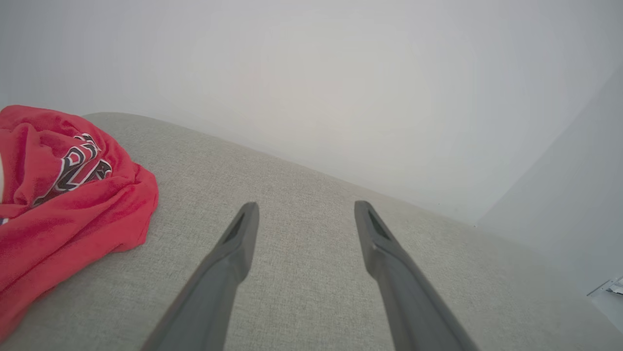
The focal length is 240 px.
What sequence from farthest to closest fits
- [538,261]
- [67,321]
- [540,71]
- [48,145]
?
[540,71] > [538,261] > [48,145] > [67,321]

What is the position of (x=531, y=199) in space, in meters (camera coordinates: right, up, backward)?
(0.661, -0.094, -0.689)

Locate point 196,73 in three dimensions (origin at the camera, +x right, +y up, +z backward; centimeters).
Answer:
(-23.7, 19.8, -49.6)

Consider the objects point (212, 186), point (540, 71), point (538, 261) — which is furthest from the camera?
point (540, 71)

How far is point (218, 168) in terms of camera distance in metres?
0.34

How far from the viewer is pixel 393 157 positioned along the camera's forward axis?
630 mm

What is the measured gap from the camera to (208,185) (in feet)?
0.98

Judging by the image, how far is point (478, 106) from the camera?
1.855ft

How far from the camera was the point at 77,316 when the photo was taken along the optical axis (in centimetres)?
16.0

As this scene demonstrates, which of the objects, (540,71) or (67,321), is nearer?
(67,321)

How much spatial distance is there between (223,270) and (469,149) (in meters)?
0.72

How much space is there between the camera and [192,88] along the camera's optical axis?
1.680ft

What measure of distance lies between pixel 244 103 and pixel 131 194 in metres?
0.35

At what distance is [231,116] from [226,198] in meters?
0.31

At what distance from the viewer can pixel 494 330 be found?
0.25 m

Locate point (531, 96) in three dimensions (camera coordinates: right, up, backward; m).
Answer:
(0.536, 0.173, -0.557)

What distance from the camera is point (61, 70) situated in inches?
18.99

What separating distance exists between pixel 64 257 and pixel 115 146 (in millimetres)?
137

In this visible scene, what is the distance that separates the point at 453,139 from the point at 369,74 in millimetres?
291

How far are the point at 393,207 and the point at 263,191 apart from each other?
21.0cm

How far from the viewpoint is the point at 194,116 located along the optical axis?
54.5 centimetres

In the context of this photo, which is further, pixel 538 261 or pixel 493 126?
pixel 493 126
